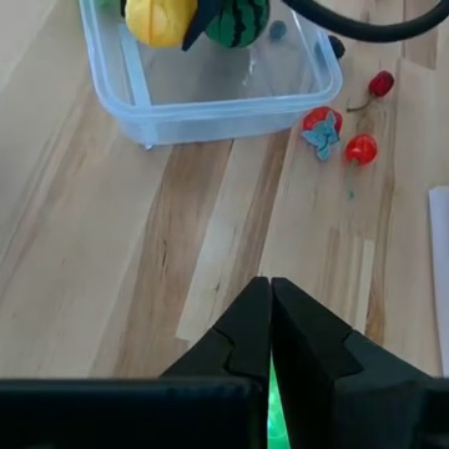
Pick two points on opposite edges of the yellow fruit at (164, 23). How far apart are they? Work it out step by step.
Physical span ≈ 4.5 cm
Endpoints: (126, 23), (188, 23)
Span in pixels = 188 − 126 = 62 px
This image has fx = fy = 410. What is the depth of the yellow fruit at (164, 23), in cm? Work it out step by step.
Distance from the camera = focal length × physical span ÷ span in pixels = 410 × 4.5 ÷ 62 = 29.8 cm
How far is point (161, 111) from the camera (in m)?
0.254
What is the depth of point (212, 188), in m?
0.304
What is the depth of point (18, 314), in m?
0.245
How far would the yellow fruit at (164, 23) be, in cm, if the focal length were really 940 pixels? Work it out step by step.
Distance from the camera = focal length × physical span ÷ span in pixels = 940 × 4.5 ÷ 62 = 68.2 cm
